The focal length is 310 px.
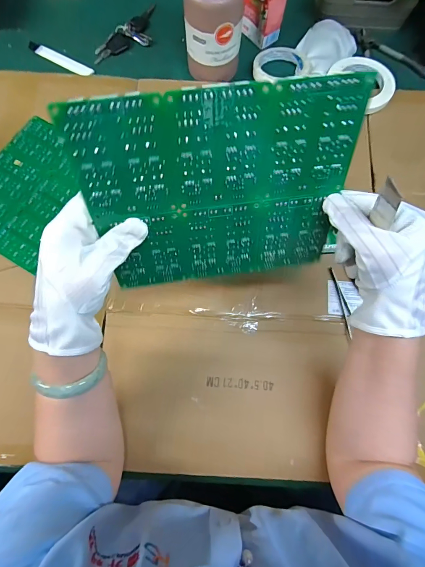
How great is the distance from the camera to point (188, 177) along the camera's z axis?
0.238 metres

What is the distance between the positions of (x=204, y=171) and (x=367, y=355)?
23.4cm

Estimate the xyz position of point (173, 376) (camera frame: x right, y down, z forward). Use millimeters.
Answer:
(-52, 124, 418)

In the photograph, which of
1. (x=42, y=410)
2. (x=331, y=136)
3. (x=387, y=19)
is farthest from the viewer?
(x=387, y=19)

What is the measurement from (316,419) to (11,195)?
531mm

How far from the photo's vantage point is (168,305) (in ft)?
1.464

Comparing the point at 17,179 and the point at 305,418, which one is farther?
the point at 17,179

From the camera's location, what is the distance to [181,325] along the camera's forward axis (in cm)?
43.9

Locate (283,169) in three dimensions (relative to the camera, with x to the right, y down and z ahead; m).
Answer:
(0.056, -0.089, 0.246)

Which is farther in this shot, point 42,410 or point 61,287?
point 42,410

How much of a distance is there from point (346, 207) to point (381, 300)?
0.279ft

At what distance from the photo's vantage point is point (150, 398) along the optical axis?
0.407 m

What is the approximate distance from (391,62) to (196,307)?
0.563 m

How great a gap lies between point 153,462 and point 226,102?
38.6 centimetres

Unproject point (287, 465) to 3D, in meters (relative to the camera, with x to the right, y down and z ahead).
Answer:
(0.094, 0.230, 0.396)

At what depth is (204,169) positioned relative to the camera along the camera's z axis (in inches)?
9.28

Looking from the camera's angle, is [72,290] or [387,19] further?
[387,19]

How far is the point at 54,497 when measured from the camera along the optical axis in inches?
10.44

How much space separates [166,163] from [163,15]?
55.7 cm

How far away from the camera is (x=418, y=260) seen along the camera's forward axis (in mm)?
251

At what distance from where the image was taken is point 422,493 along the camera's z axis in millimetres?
284

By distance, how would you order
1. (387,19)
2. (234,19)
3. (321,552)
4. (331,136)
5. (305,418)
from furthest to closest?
(387,19)
(234,19)
(305,418)
(321,552)
(331,136)

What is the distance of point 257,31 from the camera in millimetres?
559
